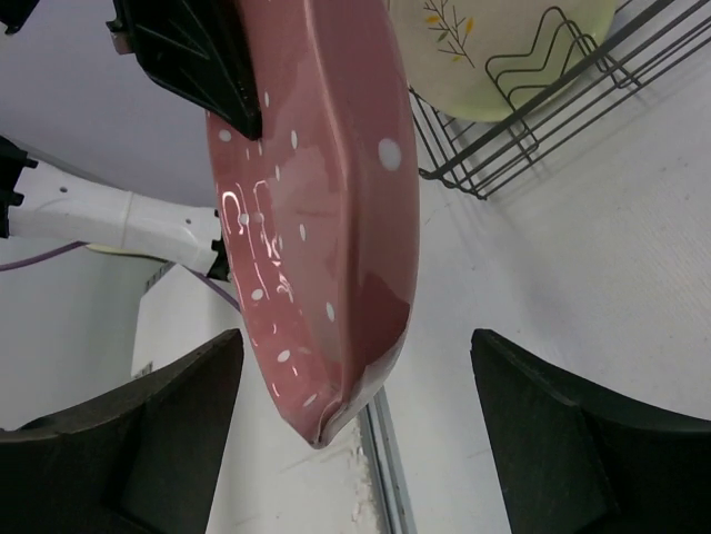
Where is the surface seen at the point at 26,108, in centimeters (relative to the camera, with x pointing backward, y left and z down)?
(-61.0, 47.3, -22.8)

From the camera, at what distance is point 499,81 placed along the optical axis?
43.9 cm

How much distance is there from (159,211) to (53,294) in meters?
2.163

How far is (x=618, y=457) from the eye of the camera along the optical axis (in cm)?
6.4

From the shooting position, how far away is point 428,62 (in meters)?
0.440

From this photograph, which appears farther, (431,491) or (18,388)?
(18,388)

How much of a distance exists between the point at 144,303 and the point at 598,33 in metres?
1.017

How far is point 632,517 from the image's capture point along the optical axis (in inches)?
2.56

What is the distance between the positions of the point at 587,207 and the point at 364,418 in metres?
0.311

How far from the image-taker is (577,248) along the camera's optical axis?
39.2 centimetres

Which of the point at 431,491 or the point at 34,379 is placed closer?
the point at 431,491

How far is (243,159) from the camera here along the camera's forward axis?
21.0 cm

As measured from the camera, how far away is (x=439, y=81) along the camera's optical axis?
1.469 ft

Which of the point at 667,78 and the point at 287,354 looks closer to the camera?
the point at 287,354

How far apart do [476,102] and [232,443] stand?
0.549 m

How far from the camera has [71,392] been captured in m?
2.038

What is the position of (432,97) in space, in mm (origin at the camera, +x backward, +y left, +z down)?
(-457, -75, -181)

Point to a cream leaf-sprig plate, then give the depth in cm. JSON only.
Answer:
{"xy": [489, 46], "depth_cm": 42.2}
